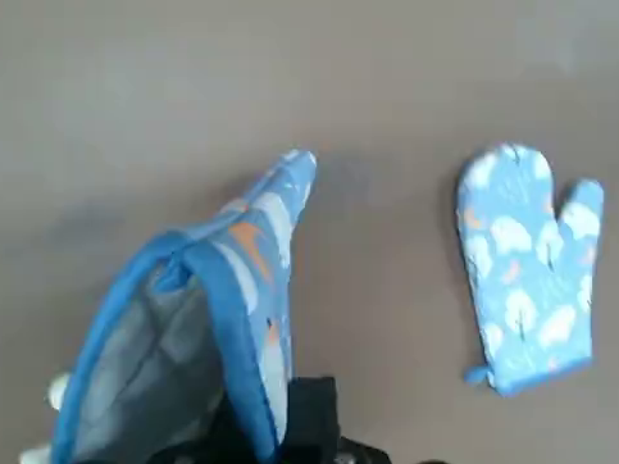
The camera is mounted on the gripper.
(1) Depth to the surface at (254, 110), please. (Unit: inches)
Solution: 17.0 inches
(2) Is the surface at (358, 328) less than 30 inches from the camera?
Solution: yep
(3) Estimate how far from the lens the surface at (326, 13) is. (Unit: inches)
Solution: 17.1 inches
(4) Report the point-to-point distance between the surface at (326, 13) and the surface at (151, 195). (Unit: inches)
Solution: 8.5 inches
(5) Say how far the surface at (3, 199) is from the surface at (358, 328). (Unit: inches)
Solution: 13.0 inches
(6) What is the depth value of the surface at (564, 365), in inches?
Solution: 21.5 inches
